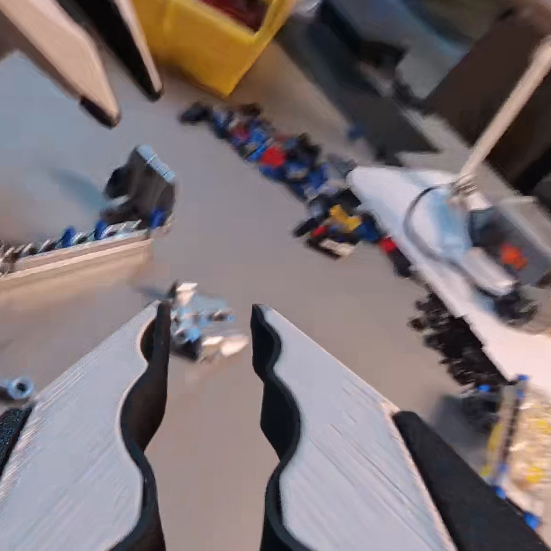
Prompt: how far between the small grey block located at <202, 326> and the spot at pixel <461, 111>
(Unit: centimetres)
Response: 248.2 centimetres

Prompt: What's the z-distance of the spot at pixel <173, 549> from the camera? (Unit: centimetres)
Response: 15.7 centimetres

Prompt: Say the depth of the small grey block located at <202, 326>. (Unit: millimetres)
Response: 229 millimetres

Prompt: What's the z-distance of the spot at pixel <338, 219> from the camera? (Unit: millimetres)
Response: 367 millimetres

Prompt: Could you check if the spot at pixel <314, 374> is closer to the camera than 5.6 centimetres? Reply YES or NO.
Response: NO

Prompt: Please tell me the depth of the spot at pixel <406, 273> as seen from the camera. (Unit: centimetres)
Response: 35.9 centimetres

